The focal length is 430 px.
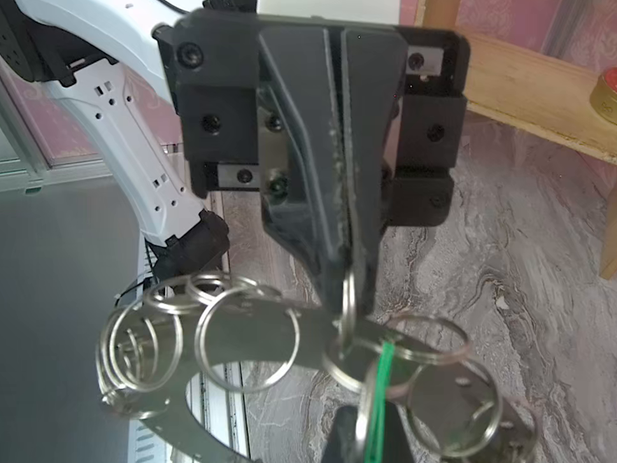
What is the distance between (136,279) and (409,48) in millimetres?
617

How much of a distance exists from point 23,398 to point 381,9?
0.629 metres

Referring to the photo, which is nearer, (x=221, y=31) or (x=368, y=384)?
(x=368, y=384)

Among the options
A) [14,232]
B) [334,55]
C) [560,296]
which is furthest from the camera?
[14,232]

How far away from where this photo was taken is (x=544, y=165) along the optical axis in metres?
0.811

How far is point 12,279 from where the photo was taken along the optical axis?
68.5 cm

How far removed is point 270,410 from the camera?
1.860ft

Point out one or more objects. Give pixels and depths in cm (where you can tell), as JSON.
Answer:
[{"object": "keyring", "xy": [181, 428]}, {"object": "green key", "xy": [377, 406], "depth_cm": 8.5}]

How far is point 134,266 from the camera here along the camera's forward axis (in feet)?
2.276

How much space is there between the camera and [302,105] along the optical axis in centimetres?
10.5

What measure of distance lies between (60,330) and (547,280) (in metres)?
0.712

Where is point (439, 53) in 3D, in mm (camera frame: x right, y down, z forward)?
(47, -60, 144)

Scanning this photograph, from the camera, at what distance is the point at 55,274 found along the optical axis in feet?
2.256

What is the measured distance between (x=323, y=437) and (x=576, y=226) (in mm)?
546

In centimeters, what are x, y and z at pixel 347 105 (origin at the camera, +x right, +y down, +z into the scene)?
(1.0, -3.0, 10.7)

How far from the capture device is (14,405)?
1.913 ft

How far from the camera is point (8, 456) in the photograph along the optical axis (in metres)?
0.552

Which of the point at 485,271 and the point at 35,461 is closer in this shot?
the point at 35,461
